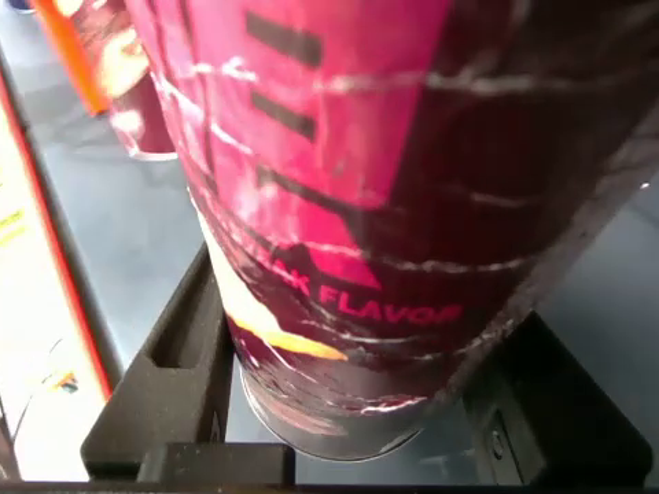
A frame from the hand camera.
1. Please identify which of point (172, 258) and point (619, 397) is nearest the camera.
point (619, 397)
2. Distance of point (47, 231) from the lens? Use cm.
28.0 cm
3. Estimate the distance from the camera to point (102, 191). Use cm.
29.8 cm
4. distance from camera to point (58, 102)? Use cm.
36.2 cm
5. Camera-to-point (121, 330) range? Use cm.
23.5 cm
6. Let me know the depth of point (17, 65). Use cm.
40.2 cm
